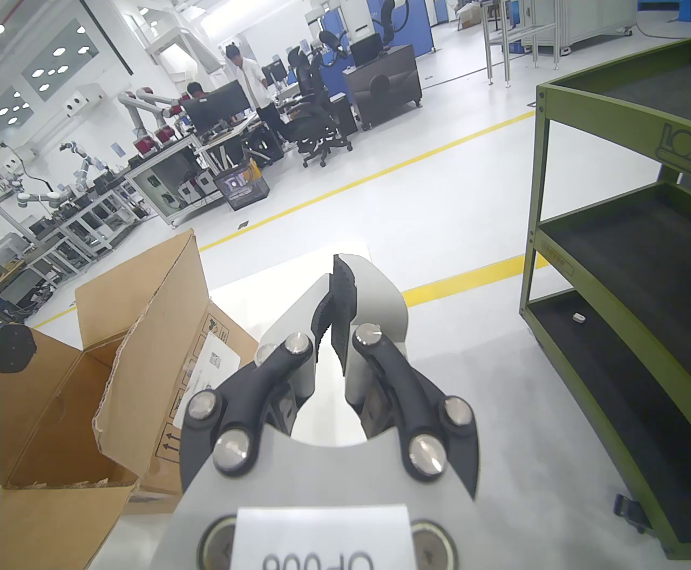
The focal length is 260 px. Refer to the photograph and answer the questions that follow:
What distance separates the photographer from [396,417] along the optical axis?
2.62 inches

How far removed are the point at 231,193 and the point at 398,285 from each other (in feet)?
6.73

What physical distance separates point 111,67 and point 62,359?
17.741ft

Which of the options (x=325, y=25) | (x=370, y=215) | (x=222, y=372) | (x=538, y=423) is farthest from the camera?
(x=325, y=25)

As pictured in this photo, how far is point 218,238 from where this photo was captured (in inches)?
87.49

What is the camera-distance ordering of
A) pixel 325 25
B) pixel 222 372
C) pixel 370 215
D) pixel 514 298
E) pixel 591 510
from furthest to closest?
pixel 325 25 > pixel 370 215 > pixel 514 298 > pixel 591 510 > pixel 222 372

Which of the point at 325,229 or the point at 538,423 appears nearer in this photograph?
the point at 538,423

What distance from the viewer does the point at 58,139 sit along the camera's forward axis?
3.71m

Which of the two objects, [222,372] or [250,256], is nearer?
[222,372]

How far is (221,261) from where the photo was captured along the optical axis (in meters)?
1.95

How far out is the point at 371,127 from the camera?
2.56m

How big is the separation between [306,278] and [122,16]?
5.40 m

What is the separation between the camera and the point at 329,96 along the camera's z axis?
8.248 feet

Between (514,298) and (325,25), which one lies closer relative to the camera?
(514,298)

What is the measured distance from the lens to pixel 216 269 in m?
1.91

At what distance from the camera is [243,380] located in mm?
76

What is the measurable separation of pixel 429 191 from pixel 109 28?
5189 mm

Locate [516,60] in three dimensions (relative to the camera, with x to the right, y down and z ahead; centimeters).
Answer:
(170.2, -202.6, 217.7)

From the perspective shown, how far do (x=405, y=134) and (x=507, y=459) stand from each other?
2.19 m

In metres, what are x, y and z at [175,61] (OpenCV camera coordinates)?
(-2.004, -2.769, 3.087)

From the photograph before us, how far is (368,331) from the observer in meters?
0.09

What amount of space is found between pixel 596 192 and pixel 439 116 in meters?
1.40

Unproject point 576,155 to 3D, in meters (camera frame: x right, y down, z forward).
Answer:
(1.246, -0.632, 1.214)
